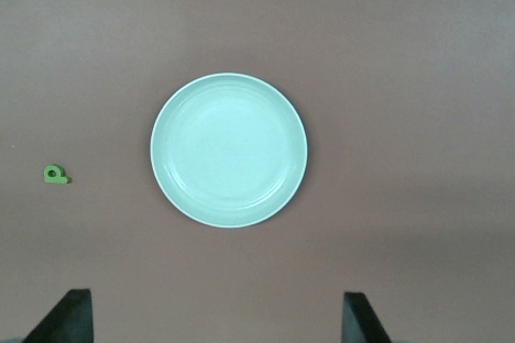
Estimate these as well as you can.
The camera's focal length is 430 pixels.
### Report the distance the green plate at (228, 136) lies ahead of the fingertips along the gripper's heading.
Approx. 39.5 cm

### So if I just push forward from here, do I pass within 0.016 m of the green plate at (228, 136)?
No

